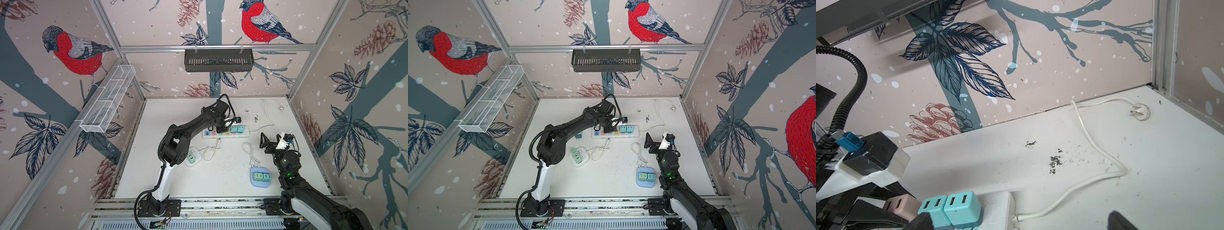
<question>For the next grasp on the pink plug located at [899, 205], shift left or shift right?</question>
<answer>left</answer>
<question>How far is it, along the gripper's heading, from the fingertips to the pink plug located at [899, 205] (centimeters)?</question>
<answer>11.3</answer>
